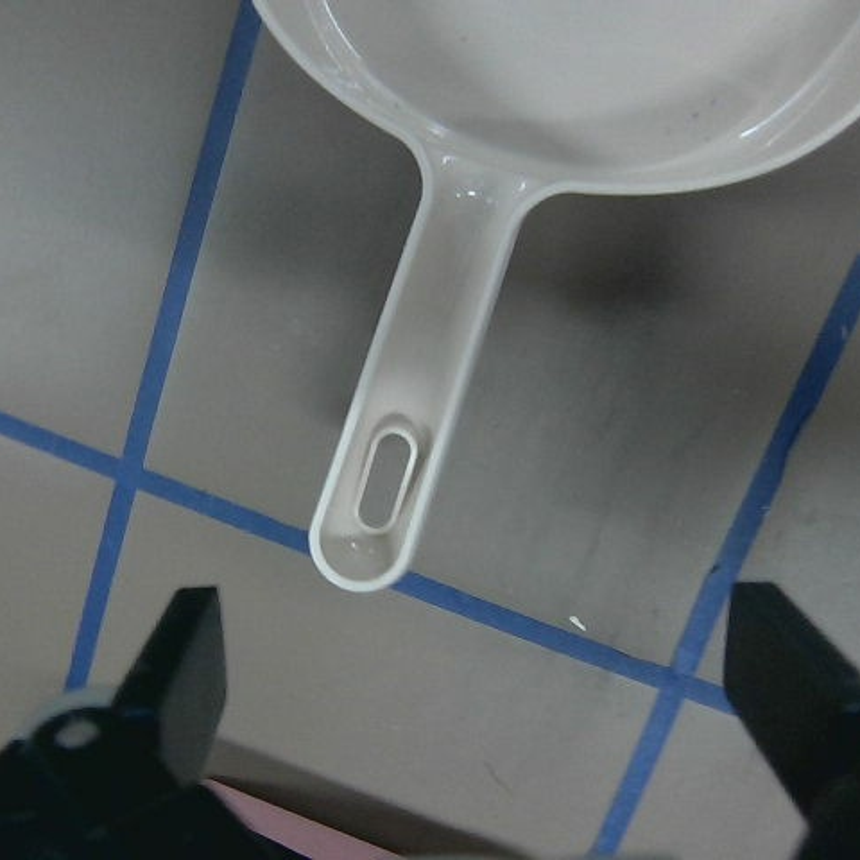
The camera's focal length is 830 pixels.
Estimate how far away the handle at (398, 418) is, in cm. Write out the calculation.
Physical size ≈ 16.0 cm
Endpoints: (344, 586), (480, 165)
Size in the image = √((480 - 344)² + (586 - 165)²) = 442 px
Depth = focal length · physical size / size in the image = 830 · 16.0 / 442 = 30.0 cm
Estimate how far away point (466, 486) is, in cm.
32.3
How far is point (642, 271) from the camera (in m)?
0.306
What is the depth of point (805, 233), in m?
0.296
